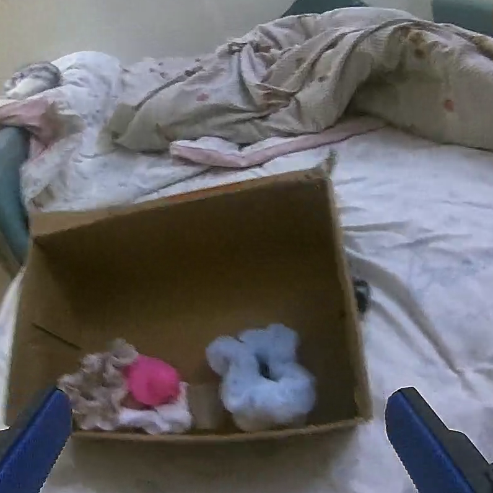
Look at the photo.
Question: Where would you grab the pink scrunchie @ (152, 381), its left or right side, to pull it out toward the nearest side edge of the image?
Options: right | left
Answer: left

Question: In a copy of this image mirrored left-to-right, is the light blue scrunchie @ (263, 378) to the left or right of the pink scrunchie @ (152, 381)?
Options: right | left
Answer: left

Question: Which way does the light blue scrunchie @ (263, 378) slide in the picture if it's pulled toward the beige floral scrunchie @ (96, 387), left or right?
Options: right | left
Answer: left

